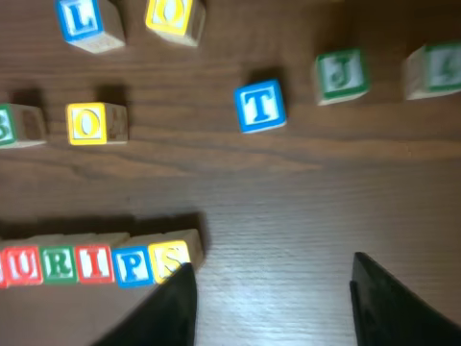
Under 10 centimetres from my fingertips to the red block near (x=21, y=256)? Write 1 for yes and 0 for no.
0
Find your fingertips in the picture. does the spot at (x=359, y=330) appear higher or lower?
Lower.
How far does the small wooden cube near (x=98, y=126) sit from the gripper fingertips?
Roughly 18.9 centimetres.
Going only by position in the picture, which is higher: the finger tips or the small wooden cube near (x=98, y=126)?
The small wooden cube near (x=98, y=126).
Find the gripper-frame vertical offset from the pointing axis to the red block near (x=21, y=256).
Down 9.0 centimetres.
